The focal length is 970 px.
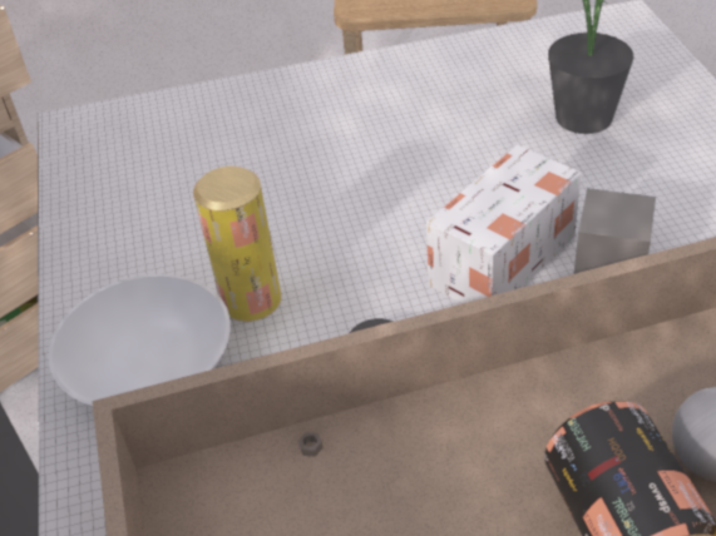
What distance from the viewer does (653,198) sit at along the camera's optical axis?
82.5cm

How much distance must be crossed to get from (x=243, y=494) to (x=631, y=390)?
0.307 meters

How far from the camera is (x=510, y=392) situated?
2.486 ft

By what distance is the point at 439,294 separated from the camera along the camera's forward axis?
0.845m

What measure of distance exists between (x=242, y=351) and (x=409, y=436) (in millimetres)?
167

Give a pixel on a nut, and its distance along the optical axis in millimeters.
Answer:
(310, 438), 737 millimeters

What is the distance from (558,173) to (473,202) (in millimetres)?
83

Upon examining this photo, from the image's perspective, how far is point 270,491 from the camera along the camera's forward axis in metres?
0.710

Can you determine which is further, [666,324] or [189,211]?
[189,211]

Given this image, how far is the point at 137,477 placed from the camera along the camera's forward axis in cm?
72.9

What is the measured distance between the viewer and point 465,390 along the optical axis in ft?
2.504

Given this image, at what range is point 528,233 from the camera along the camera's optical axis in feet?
2.630

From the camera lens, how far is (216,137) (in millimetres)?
1037

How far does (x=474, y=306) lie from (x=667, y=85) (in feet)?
1.513

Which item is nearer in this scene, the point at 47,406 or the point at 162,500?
the point at 162,500

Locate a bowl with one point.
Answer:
(138, 336)

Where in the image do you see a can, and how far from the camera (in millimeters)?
(238, 242), 771 millimeters

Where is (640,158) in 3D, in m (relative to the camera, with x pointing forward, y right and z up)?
(0.959, 0.281, 0.109)

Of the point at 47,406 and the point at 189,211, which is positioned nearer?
the point at 47,406

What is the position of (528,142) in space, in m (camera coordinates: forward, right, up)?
(0.991, 0.175, 0.129)
